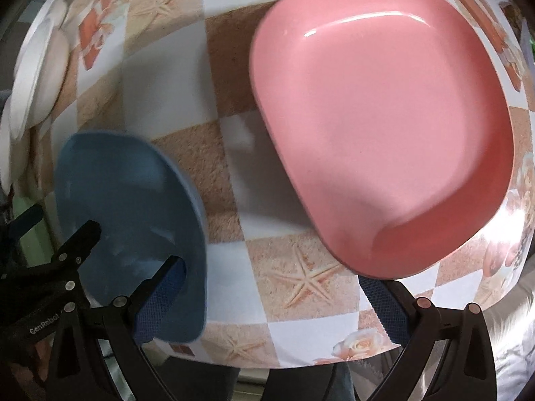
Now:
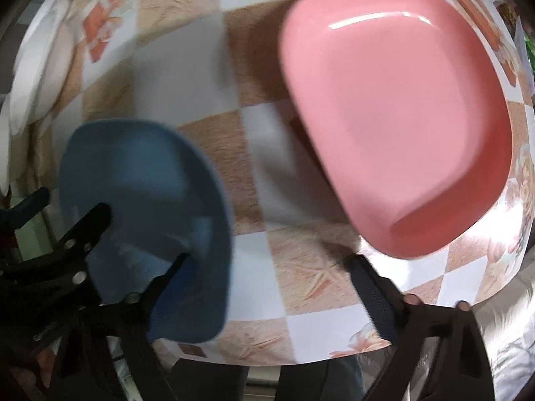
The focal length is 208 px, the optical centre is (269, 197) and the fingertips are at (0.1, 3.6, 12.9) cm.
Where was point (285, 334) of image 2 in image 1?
[267, 339]
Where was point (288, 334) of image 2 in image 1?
[270, 340]
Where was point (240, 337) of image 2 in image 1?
[224, 340]
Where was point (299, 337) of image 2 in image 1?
[282, 343]
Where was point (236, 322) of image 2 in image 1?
[220, 325]
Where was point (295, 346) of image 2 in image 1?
[278, 352]
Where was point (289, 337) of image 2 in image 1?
[272, 343]
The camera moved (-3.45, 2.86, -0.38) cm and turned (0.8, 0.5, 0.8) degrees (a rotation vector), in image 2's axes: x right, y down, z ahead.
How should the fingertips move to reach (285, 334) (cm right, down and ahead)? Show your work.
Same point in image 1: (267, 339)
Lens distortion: too large to triangulate
Depth ≈ 13.6 cm
Right of the camera ≈ 1.2 cm
Down from the camera ≈ 10.7 cm
Offset = (right, down, depth) - fingertips = (1.2, 10.7, 13.6) - (0.1, 3.6, 12.9) = (1.1, 7.1, 0.7) cm
Between the fingers? no
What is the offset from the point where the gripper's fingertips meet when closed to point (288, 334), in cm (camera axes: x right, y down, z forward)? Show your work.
Same point in image 1: (270, 340)
Lens distortion: too large to triangulate
Depth ≈ 13.6 cm
Right of the camera ≈ 1.5 cm
Down from the camera ≈ 10.8 cm
Offset = (right, down, depth) - fingertips = (1.5, 10.8, 13.6) - (0.1, 3.6, 12.9) = (1.4, 7.2, 0.7) cm
Between the fingers? no
